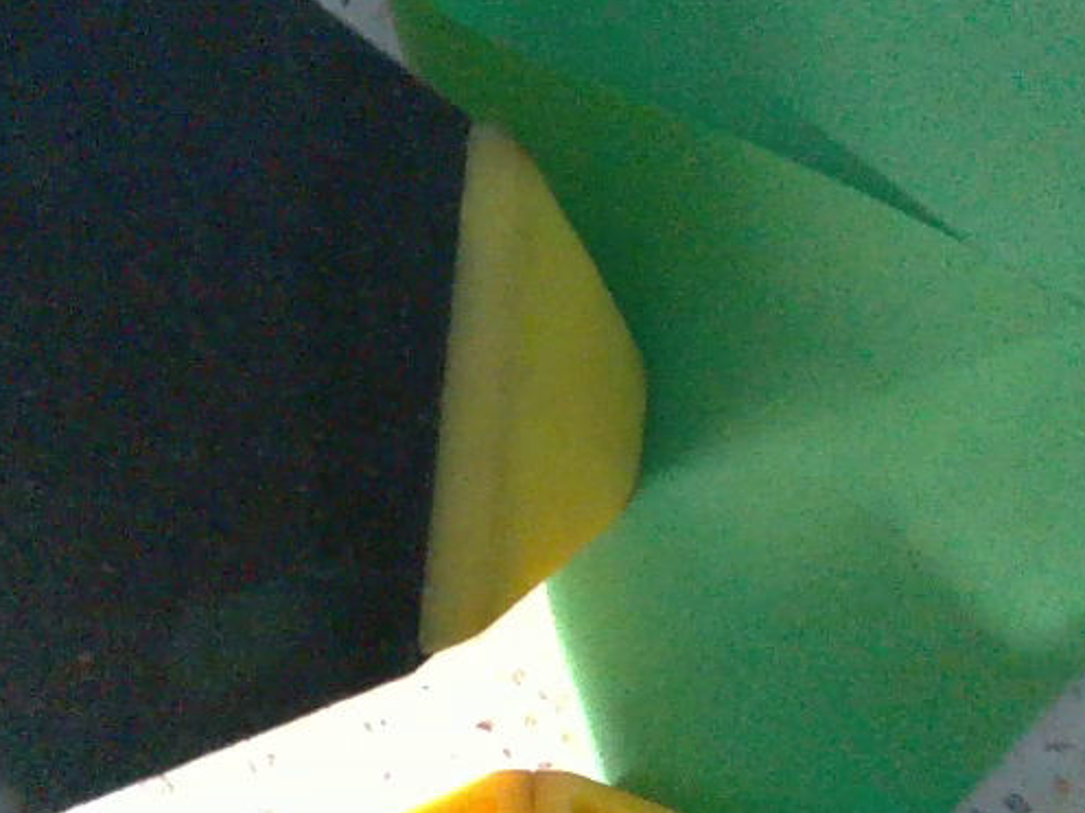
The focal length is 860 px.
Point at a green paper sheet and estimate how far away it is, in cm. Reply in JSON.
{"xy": [926, 484], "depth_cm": 7.6}
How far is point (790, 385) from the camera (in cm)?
8.1
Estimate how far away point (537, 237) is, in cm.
5.8
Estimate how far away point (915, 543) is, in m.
0.077
